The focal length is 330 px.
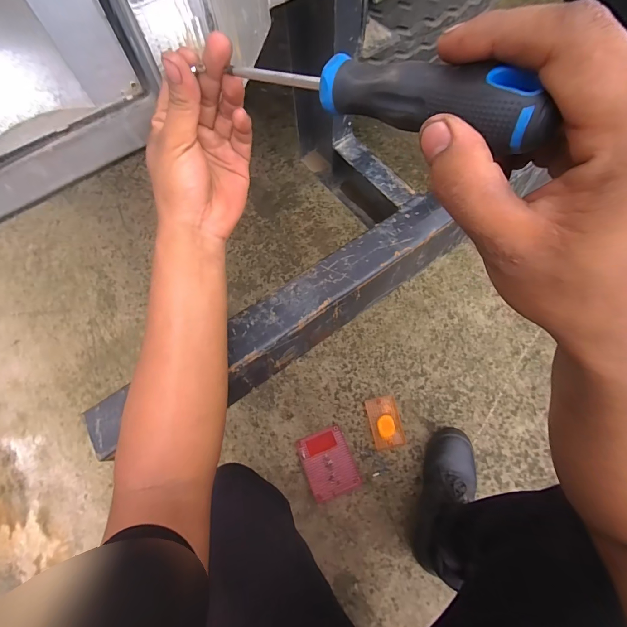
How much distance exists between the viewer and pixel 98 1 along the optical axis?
0.727ft

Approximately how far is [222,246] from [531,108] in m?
0.244

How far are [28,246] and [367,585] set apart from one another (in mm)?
1342

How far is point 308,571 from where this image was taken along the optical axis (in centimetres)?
49.6

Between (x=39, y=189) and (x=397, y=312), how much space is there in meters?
0.818

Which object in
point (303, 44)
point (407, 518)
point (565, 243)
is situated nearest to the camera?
point (565, 243)

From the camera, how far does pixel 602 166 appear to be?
10.7 cm

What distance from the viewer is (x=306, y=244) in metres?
1.025

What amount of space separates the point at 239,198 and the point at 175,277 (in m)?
0.092

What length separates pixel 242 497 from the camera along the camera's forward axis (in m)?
0.540

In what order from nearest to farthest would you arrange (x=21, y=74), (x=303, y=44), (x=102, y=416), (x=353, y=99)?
(x=353, y=99), (x=21, y=74), (x=102, y=416), (x=303, y=44)

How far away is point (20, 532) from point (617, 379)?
3.716 feet

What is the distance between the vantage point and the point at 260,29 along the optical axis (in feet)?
0.932

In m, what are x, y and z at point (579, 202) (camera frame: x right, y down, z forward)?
(0.095, -0.039, 0.116)

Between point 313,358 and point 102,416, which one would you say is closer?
point 102,416

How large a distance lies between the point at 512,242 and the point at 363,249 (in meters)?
0.297

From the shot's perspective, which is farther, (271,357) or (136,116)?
(271,357)

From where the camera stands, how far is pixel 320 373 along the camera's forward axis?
0.877 metres

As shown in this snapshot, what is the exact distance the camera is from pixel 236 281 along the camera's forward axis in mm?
985

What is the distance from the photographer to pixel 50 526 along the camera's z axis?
0.767 meters

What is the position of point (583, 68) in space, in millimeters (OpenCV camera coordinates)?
(84, -77, 102)

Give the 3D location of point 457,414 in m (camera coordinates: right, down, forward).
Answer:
(0.362, 0.254, 0.819)

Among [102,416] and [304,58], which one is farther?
[304,58]
